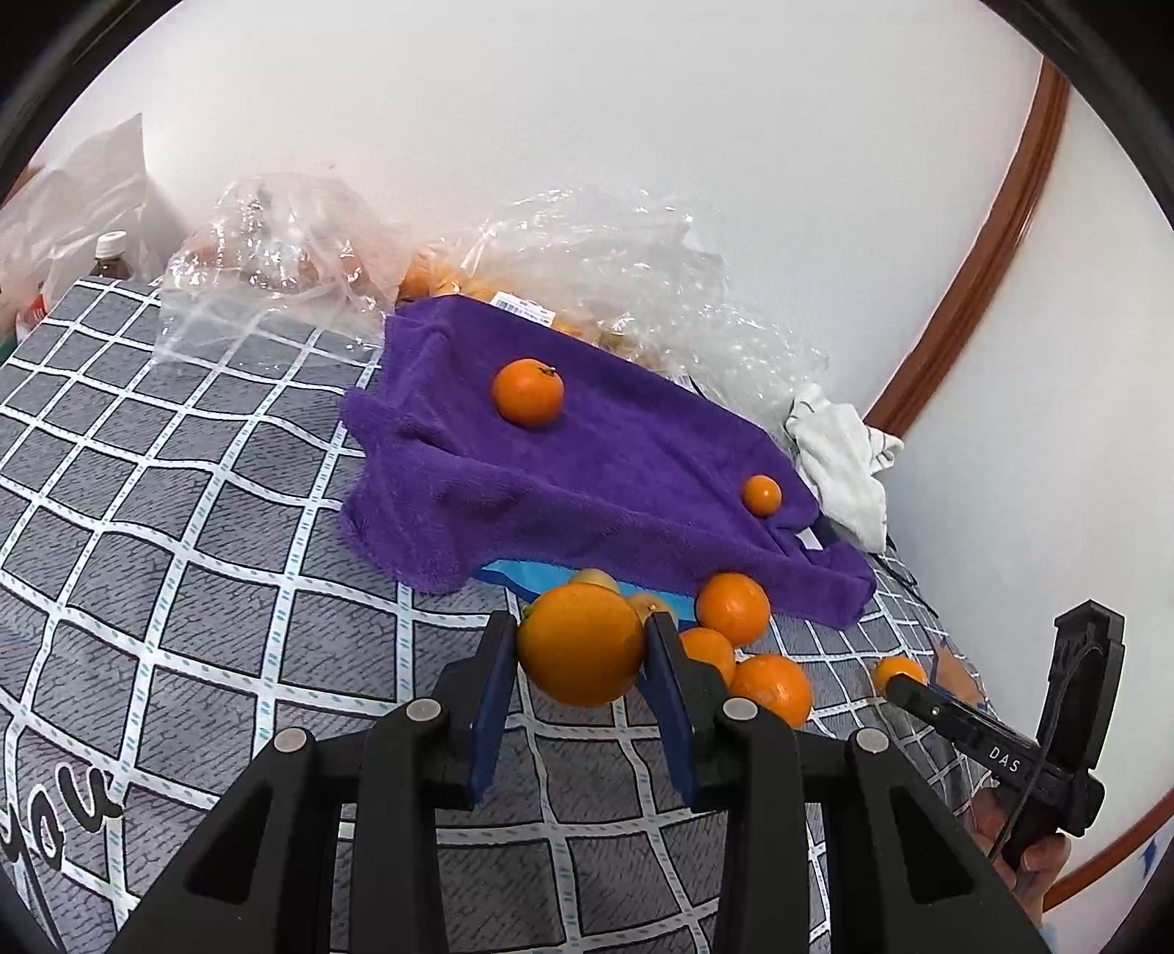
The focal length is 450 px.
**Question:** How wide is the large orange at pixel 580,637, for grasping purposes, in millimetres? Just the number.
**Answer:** 32

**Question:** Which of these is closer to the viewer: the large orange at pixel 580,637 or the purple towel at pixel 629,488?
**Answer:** large orange

